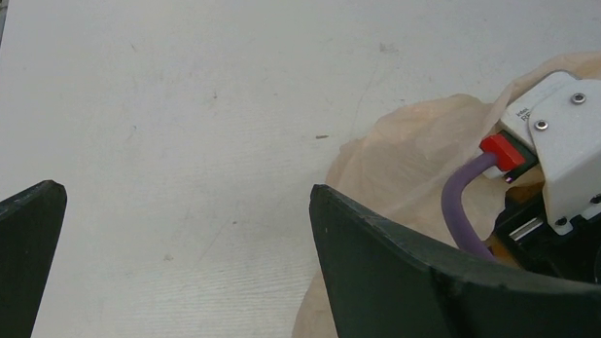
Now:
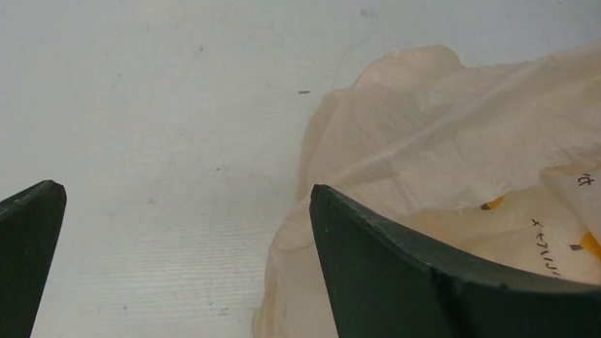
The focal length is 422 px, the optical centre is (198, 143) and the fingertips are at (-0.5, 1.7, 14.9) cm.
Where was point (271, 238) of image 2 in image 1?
[294, 297]
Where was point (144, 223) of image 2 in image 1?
[161, 281]
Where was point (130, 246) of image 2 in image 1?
[147, 306]
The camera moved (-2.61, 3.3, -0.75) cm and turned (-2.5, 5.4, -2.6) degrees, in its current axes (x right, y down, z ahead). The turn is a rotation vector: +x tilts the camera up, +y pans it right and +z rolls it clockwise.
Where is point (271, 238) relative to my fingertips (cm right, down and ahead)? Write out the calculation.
Same point in image 1: (294, 297)
Lens distortion: small
Without the rotation = (294, 297) rotated by (2.5, -5.4, 2.6) degrees = (245, 277)
Shift in y = 277 - 238 = 39 px
Pixels from centre = 277 - 143 = 134 px
Depth = (focal length · move down - pixels from centre · move ahead) / shift = (422 · 3.3 - 134 · (-0.75)) / 39 = (1392.6 - (-100.5)) / 39 = 1493.1 / 39 = 38.3 cm
Right of the camera = (x - centre x) · depth / focal length = (271 - 198) · 38.3 / 422 = 6.6 cm
Down from the camera = (y - centre y) · depth / focal length = (238 - 143) · 38.3 / 422 = 8.6 cm
From the fingertips = (right, down, depth) - fingertips = (6.6, 8.6, 38.3) - (-0.5, 1.7, 14.9) = (7.1, 6.9, 23.4) cm
Would closing now pinch that exact spot? no
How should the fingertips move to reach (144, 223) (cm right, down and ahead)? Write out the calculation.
Same point in image 1: (161, 281)
Lens distortion: small
Without the rotation = (161, 281) rotated by (2.5, -5.4, 2.6) degrees = (115, 260)
Shift in y = 260 - 223 = 37 px
Pixels from centre = 260 - 143 = 117 px
Depth = (focal length · move down - pixels from centre · move ahead) / shift = (422 · 3.3 - 117 · (-0.75)) / 37 = (1392.6 - (-87.75)) / 37 = 1480.35 / 37 = 40.0 cm
Right of the camera = (x - centre x) · depth / focal length = (144 - 198) · 40.0 / 422 = -5.1 cm
Down from the camera = (y - centre y) · depth / focal length = (223 - 143) · 40.0 / 422 = 7.6 cm
From the fingertips = (right, down, depth) - fingertips = (-5.1, 7.6, 40.0) - (-0.5, 1.7, 14.9) = (-4.6, 5.9, 25.1) cm
Would closing now pinch that exact spot? no
